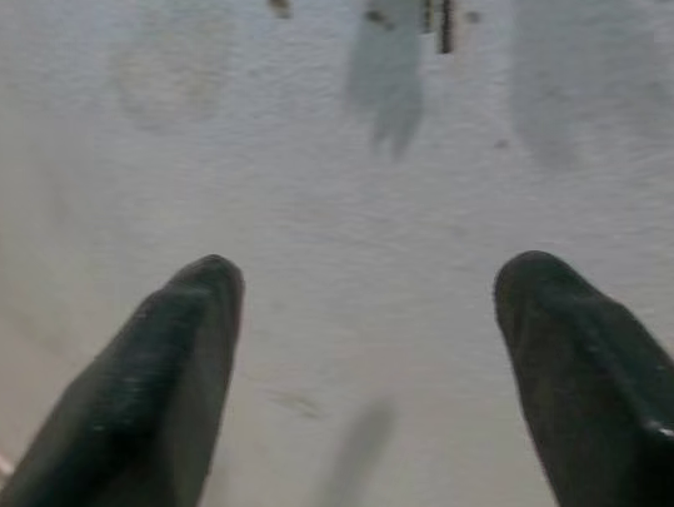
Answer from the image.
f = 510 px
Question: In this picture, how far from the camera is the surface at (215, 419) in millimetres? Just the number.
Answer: 81

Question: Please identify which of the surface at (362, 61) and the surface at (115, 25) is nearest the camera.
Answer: surface at (362, 61)

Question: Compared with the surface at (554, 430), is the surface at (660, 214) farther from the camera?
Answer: Yep

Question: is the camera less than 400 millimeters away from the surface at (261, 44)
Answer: Yep

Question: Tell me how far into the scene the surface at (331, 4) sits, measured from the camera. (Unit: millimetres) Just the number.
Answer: 156

